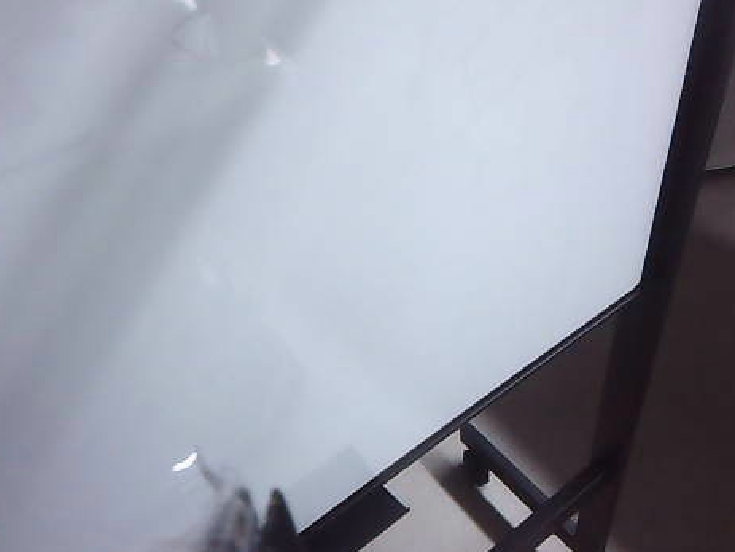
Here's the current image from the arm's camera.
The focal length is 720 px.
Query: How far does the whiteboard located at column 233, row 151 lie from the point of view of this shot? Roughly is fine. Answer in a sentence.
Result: It's 33 centimeters away.
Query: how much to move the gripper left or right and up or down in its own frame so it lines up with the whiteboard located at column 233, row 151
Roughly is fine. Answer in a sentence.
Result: Move the gripper 4 centimeters to the left and 5 centimeters down.
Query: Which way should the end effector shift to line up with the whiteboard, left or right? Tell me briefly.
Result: Left for the whiteboard.
